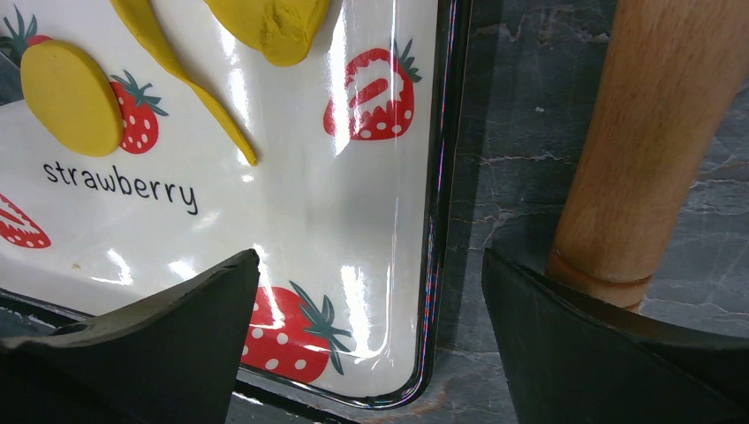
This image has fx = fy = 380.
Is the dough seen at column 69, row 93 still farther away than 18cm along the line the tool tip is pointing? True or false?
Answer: false
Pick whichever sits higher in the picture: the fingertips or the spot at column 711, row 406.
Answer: the fingertips
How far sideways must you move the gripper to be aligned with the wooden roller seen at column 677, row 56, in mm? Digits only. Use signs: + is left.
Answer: -66
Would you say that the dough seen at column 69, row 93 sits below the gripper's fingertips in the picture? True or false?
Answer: false
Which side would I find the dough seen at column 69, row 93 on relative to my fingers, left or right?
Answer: left
